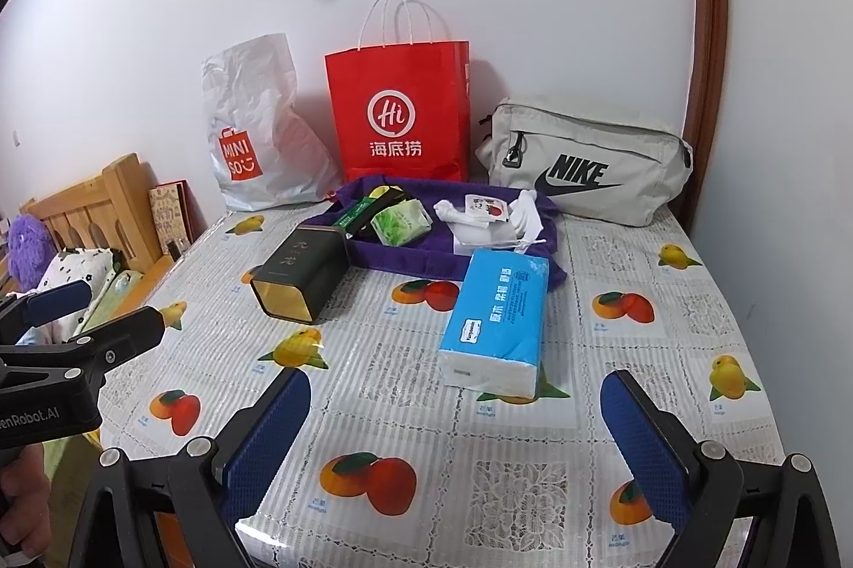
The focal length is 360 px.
The blue tissue pack seen at (489, 351) width? Measure in m. Just the number.

0.086

Looking at this photo, what's the depth of the grey Nike bag seen at (603, 160)? Measure in m. Just the number.

0.535

